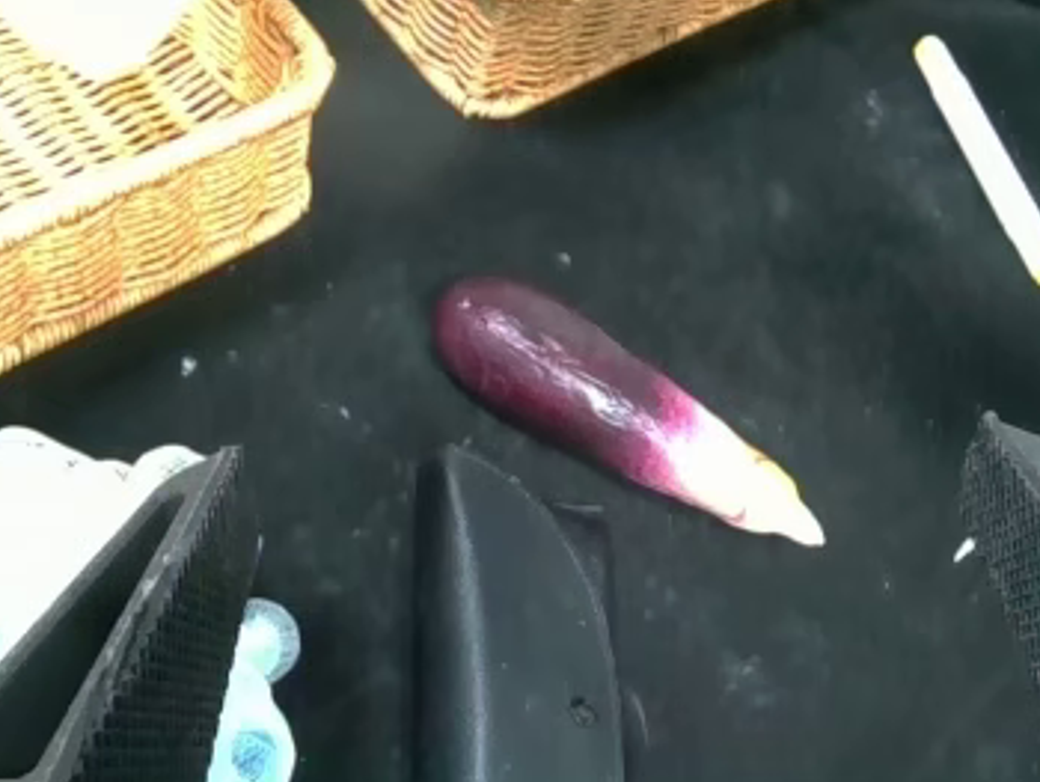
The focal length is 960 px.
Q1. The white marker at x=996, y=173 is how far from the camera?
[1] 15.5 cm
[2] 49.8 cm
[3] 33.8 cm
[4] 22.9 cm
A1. [2]

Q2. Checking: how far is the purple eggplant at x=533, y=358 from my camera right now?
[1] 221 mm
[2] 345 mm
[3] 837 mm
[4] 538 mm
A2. [2]

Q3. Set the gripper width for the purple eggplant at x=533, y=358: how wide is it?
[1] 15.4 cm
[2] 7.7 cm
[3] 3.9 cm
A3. [3]

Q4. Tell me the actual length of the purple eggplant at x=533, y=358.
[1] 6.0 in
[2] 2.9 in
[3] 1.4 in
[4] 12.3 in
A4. [1]

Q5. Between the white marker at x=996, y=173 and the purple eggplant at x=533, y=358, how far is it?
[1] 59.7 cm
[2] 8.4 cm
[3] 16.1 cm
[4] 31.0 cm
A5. [4]

